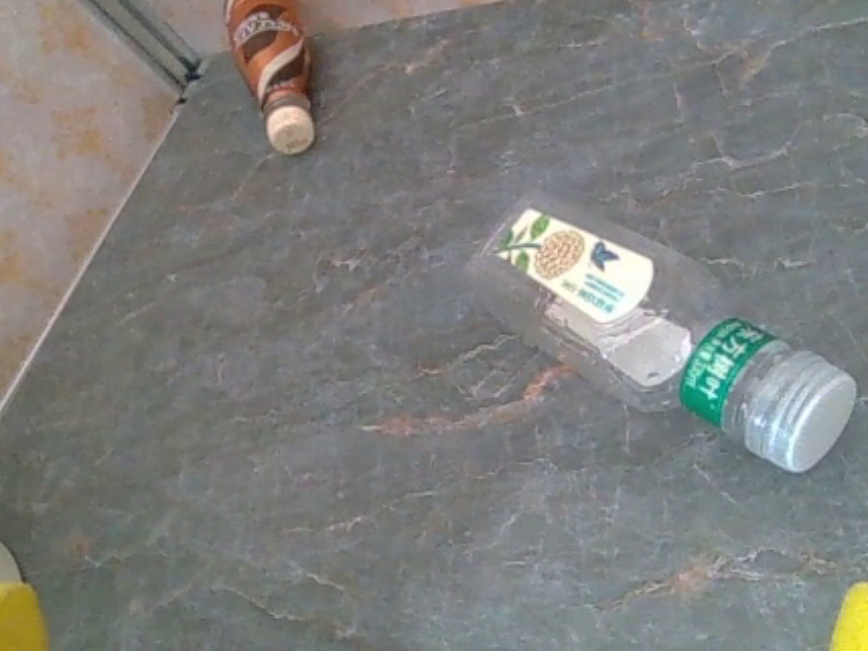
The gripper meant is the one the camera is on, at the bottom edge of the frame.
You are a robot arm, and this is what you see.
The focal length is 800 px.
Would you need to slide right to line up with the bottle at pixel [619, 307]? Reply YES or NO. YES
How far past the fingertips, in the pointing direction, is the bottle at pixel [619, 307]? 8.2in forward.
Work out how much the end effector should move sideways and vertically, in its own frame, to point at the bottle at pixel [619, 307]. 2.8in right, 2.2in down.
